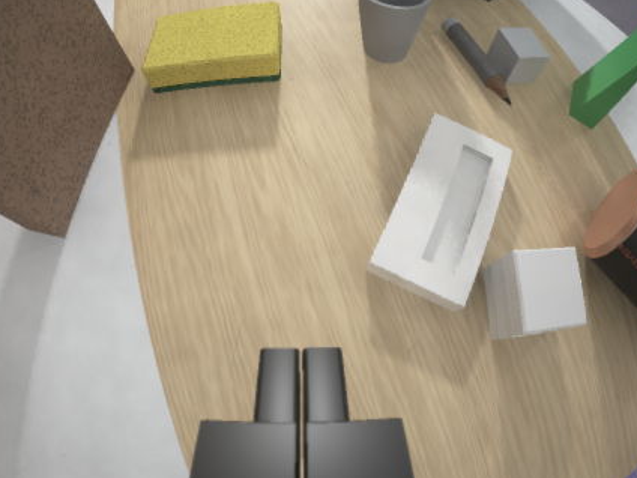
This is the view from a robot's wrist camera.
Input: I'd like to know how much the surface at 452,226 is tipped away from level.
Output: 0°
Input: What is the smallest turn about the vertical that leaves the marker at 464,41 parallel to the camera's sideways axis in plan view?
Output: 70°
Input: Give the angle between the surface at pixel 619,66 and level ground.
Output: 78°
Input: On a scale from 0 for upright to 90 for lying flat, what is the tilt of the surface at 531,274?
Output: 90°
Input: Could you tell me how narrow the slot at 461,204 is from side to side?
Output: 2.2 centimeters
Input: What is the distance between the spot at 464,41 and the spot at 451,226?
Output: 16.1 centimeters
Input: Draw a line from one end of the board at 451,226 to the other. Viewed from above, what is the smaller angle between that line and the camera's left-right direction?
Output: 64°
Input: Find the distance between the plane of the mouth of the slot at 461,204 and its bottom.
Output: 0.6 centimeters
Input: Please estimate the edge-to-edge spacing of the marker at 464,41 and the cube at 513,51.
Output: 0.7 centimeters
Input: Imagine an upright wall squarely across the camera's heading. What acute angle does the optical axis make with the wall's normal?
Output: 72°
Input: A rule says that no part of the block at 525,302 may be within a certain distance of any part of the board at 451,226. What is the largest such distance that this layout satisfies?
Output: 0.8 centimeters
